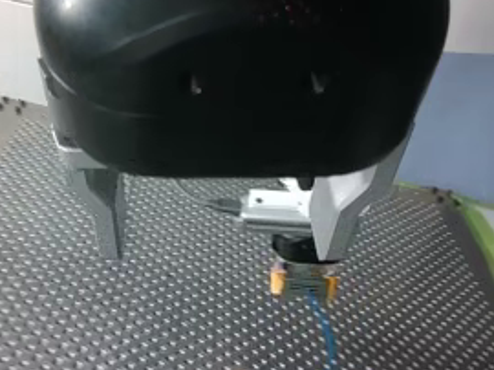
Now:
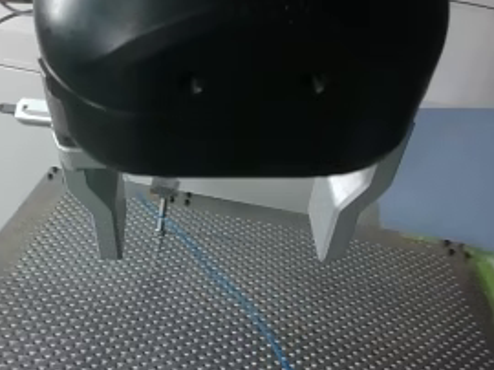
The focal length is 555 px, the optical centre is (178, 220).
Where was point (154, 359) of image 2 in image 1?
[132, 314]
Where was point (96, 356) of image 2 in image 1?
[63, 310]
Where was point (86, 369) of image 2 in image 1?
[53, 325]
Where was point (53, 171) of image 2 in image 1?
[4, 101]
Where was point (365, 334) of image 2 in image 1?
[360, 285]
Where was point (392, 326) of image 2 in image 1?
[388, 277]
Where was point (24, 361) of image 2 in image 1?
out of view
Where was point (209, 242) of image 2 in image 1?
[186, 185]
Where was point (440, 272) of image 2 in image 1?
[430, 220]
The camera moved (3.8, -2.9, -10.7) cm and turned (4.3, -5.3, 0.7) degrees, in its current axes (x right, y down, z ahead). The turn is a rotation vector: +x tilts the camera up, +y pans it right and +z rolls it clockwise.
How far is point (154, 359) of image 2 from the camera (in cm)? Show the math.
Same point in image 1: (132, 314)
Lens distortion: small
Corrected for the turn = (132, 314) rotated by (-4.3, 5.3, -0.7) degrees = (185, 357)
Disparity in x = 185 - 154 = 31 px
Pixels from centre = 185 - 178 = 7 px
Depth = (focal length * move right - pixels from centre * move ahead) / disparity = (555 * 3.8 - 7 * (-10.7)) / 31 = (2109 - (-74.9)) / 31 = 2183.9 / 31 = 70.4 cm
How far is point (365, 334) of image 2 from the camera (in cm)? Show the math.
Same point in image 1: (360, 285)
Lens distortion: small
Corrected for the turn = (360, 285) rotated by (-4.3, 5.3, -0.7) degrees = (423, 328)
Disparity in x = 423 - 365 = 58 px
Pixels from centre = 423 - 178 = 245 px
Depth = (focal length * move right - pixels from centre * move ahead) / disparity = (555 * 3.8 - 245 * (-10.7)) / 58 = (2109 - (-2621.5)) / 58 = 4730.5 / 58 = 81.6 cm
